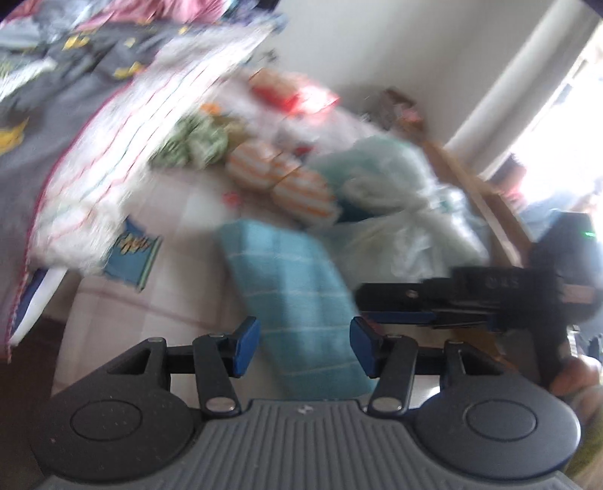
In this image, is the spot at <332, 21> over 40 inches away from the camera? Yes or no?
yes
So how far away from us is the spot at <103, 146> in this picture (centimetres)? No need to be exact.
15 centimetres
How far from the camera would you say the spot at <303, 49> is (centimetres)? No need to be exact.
158 centimetres
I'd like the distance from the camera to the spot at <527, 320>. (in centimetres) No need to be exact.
13 centimetres
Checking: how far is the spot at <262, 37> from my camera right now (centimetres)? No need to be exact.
101 centimetres
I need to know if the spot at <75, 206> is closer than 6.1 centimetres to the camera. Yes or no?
no
